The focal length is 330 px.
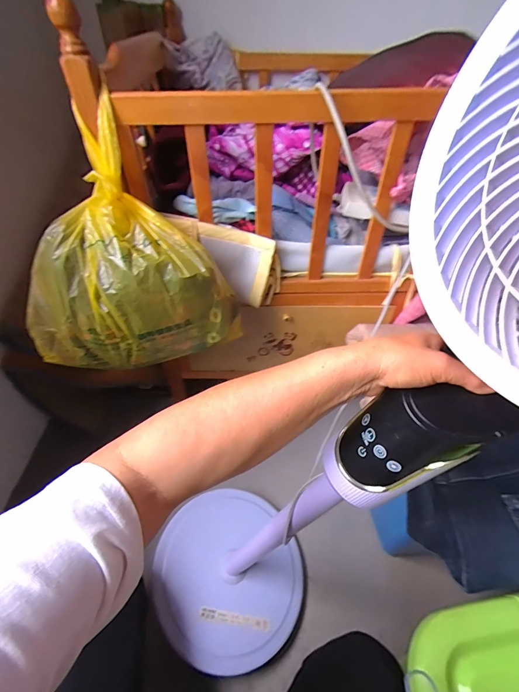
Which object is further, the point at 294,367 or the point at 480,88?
the point at 294,367

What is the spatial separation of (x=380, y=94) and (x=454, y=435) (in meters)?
0.47

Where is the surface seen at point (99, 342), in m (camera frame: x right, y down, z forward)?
(-0.272, -0.006, 0.555)

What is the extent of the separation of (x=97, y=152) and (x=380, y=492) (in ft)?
1.94

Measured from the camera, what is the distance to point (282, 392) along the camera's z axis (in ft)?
0.90

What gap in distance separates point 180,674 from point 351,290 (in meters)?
0.86

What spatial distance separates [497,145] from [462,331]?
10.9 cm

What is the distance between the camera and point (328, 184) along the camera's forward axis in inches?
21.82

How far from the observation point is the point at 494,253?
19.4cm

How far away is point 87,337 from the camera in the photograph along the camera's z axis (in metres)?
0.55

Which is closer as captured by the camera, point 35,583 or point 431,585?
point 35,583

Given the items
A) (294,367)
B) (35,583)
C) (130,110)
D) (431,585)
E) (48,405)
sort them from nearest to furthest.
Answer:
1. (35,583)
2. (294,367)
3. (130,110)
4. (431,585)
5. (48,405)

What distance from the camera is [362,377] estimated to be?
0.932 feet

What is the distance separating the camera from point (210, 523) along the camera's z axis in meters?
0.74

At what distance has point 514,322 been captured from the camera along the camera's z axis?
0.19 meters

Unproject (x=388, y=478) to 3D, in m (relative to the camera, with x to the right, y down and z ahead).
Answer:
(0.125, 0.128, 0.315)

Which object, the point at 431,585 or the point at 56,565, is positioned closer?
the point at 56,565

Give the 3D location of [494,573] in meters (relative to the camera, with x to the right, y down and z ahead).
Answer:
(0.325, 0.314, 0.451)

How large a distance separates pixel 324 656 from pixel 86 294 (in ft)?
2.12

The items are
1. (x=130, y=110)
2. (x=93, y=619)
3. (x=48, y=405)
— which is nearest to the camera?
(x=93, y=619)

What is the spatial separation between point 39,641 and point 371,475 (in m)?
0.27

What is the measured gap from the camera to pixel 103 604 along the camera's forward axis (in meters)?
0.21

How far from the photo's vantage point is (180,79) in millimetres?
863
